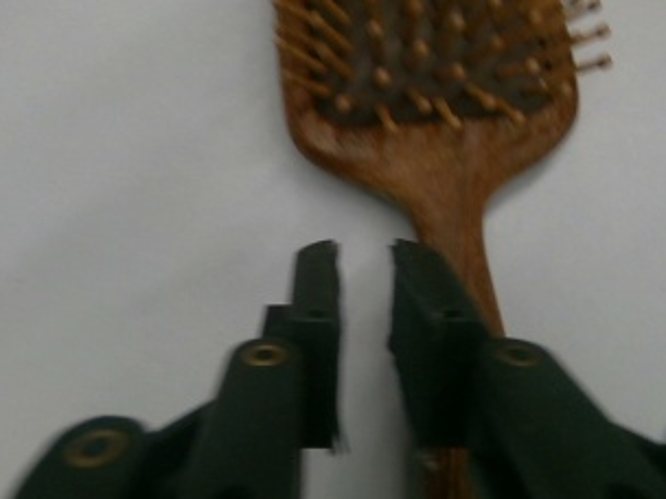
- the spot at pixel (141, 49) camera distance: 5.9 in
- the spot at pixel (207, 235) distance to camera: 5.3 in
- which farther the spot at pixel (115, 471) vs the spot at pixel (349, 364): The spot at pixel (349, 364)
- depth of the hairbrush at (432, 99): 5.2 in
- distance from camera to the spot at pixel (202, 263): 5.3 in
